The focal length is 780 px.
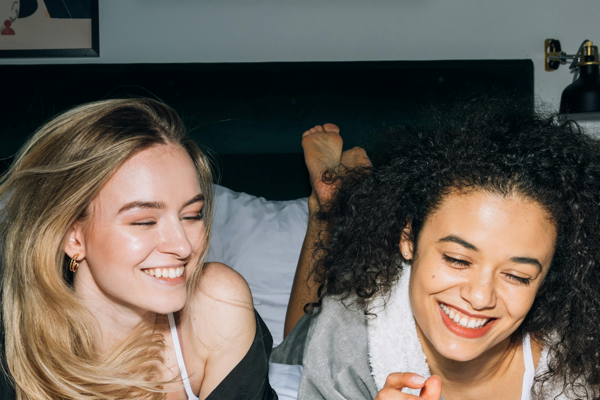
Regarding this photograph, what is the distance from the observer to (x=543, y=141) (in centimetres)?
121

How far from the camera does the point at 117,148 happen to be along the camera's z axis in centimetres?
113

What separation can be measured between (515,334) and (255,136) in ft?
4.28

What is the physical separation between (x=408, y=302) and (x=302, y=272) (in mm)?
629

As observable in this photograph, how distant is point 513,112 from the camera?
1.33 m

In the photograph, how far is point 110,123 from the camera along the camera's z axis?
1.16m

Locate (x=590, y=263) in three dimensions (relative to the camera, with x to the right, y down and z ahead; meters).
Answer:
(0.41, 0.10, 1.20)

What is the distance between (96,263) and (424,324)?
50cm

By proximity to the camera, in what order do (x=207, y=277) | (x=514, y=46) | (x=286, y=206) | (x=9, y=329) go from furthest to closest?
(x=514, y=46) > (x=286, y=206) > (x=207, y=277) > (x=9, y=329)

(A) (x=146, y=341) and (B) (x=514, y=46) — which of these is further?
(B) (x=514, y=46)

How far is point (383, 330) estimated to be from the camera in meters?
1.23

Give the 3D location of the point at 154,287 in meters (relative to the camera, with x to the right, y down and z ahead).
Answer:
(-0.21, 0.13, 1.13)

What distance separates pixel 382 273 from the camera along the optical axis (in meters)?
1.26

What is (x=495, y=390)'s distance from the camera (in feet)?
4.20

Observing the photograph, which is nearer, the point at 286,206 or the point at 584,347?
the point at 584,347

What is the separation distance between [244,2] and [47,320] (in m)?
1.66

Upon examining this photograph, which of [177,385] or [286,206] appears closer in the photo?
[177,385]

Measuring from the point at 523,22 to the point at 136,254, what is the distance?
2.01 m

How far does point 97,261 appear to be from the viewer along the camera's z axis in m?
1.15

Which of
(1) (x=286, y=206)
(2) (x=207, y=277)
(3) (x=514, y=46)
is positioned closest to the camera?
(2) (x=207, y=277)

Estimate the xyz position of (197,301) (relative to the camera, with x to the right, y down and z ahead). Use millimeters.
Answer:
(-170, 169, 1270)

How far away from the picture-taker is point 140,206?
112 centimetres

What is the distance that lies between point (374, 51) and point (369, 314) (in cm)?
157
